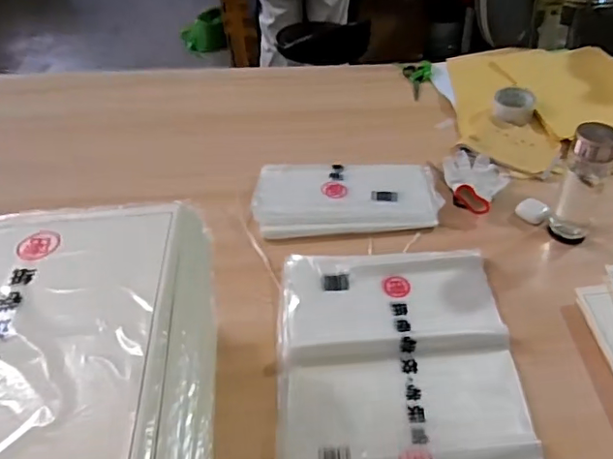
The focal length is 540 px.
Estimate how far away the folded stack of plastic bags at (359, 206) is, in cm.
95.9
